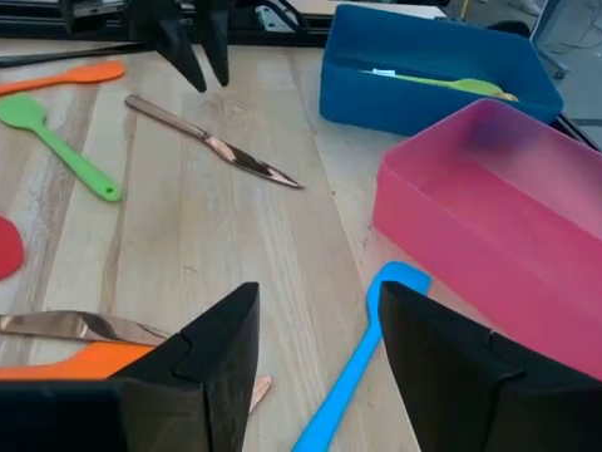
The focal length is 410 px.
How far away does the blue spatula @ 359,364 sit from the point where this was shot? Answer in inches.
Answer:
approximately 10.8 in
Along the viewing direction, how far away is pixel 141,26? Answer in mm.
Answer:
approximately 317 mm
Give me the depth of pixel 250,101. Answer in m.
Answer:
approximately 0.478 m
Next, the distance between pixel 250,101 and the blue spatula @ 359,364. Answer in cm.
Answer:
approximately 33.0 cm
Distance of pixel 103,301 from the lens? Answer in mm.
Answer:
approximately 281 mm
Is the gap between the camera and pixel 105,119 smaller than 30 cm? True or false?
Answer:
false
